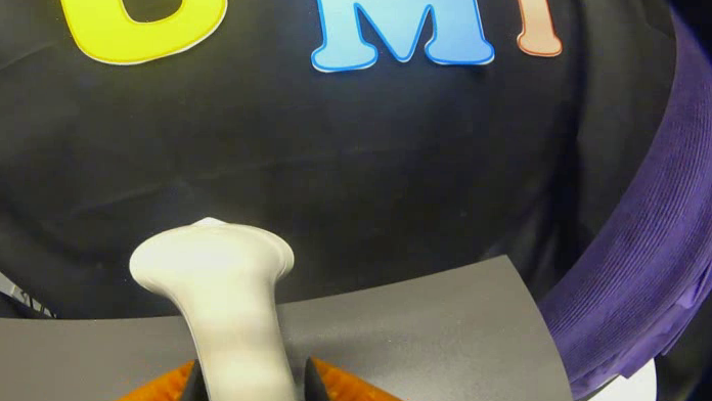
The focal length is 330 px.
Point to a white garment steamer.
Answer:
[233, 324]

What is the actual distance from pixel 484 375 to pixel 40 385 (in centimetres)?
32.0

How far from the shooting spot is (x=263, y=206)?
635 mm

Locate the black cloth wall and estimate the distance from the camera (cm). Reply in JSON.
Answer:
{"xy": [245, 130], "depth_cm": 54.1}

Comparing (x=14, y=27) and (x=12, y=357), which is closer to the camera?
(x=12, y=357)

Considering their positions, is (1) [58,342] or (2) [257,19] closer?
(1) [58,342]

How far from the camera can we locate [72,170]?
42.5cm

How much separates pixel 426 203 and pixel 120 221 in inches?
25.85

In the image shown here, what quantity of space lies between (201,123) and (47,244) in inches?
17.69

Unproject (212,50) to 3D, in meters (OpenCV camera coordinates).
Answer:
(-0.203, -0.276, 0.442)

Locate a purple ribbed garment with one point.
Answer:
(662, 242)

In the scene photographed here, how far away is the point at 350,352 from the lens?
19.1 centimetres

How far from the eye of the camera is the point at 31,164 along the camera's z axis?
374 millimetres

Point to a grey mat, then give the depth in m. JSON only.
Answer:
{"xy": [439, 336], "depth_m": 0.205}

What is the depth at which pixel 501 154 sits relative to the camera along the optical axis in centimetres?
75.0

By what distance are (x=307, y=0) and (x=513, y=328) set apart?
558 mm

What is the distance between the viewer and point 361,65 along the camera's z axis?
0.553 meters

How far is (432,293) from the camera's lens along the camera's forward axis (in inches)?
9.01

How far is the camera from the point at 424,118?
2.129 feet

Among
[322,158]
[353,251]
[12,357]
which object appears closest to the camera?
[12,357]

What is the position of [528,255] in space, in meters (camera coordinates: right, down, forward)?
(0.485, 0.152, 0.823)
